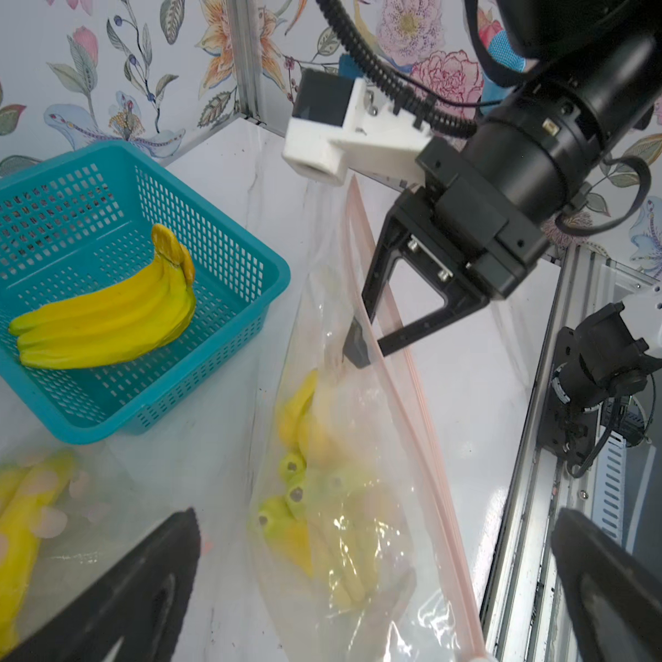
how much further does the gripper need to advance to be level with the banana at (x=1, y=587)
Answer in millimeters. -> 96mm.
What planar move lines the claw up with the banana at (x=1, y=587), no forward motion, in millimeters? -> Left by 270mm, down by 192mm.
